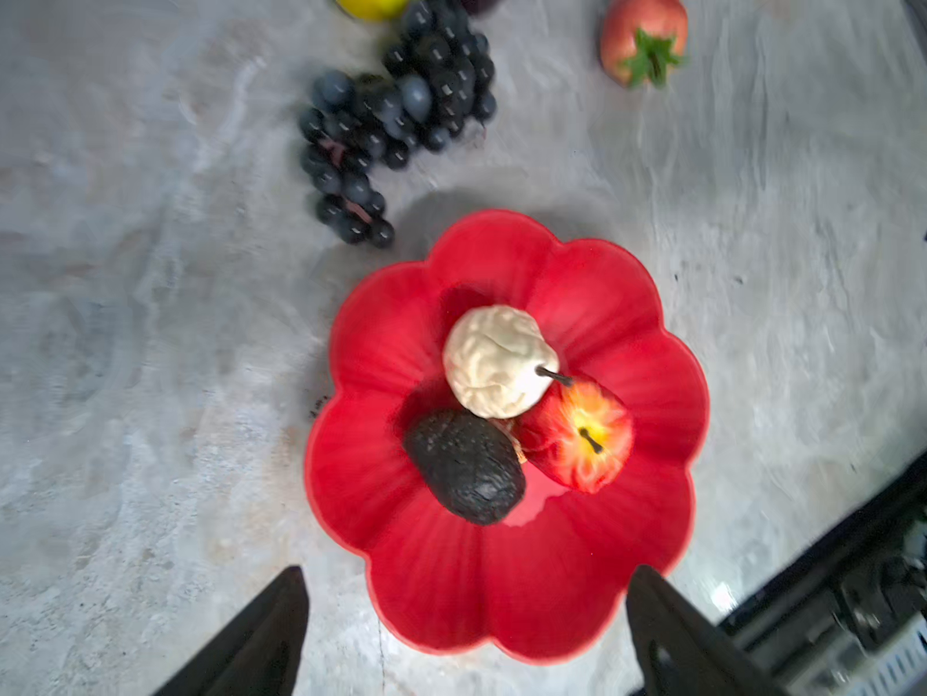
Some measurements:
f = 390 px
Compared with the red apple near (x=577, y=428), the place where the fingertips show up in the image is lower.
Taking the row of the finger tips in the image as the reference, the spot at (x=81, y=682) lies below it.
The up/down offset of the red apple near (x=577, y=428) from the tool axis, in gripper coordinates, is 5.0 cm down.
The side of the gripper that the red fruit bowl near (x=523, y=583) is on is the right.
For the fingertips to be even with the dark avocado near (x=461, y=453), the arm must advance 11.8 cm.
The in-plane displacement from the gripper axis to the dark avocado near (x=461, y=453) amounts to 0.4 cm left and 6.4 cm down.
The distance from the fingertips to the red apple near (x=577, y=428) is 14.6 cm.
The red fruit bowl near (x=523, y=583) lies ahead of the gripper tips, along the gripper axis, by 10.4 cm.
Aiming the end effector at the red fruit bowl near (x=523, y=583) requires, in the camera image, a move down.
